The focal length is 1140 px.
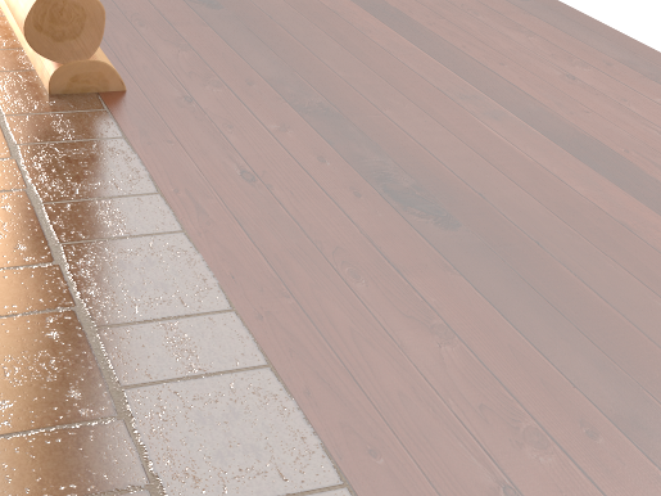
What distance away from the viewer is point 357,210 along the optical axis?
400 cm

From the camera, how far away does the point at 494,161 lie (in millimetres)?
4519

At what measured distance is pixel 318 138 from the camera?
4.56 m

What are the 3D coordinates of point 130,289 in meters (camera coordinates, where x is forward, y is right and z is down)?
(3.37, -0.59, 0.12)

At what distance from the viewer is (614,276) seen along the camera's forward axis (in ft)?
12.2

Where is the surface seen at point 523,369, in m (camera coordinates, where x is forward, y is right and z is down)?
(3.18, 0.54, 0.34)

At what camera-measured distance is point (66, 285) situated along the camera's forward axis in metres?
3.35

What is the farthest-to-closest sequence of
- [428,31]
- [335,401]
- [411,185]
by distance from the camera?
[428,31] > [411,185] > [335,401]

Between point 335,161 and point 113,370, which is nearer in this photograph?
point 113,370

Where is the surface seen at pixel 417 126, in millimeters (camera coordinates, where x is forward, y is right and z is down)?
(4779, 365, -509)

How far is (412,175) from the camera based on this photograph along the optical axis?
14.2ft

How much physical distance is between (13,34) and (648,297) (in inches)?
130

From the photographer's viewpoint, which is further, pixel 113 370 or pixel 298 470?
pixel 113 370

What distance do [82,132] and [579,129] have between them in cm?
210

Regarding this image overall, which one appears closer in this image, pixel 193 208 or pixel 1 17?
pixel 193 208

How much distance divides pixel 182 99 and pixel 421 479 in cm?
256

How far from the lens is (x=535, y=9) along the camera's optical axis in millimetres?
6640

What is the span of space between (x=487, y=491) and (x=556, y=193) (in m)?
1.84

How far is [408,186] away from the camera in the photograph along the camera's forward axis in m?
4.22

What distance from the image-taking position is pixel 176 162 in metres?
4.22

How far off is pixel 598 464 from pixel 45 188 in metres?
2.12

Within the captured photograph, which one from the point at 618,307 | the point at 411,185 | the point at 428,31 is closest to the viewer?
the point at 618,307

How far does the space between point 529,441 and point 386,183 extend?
1562 millimetres
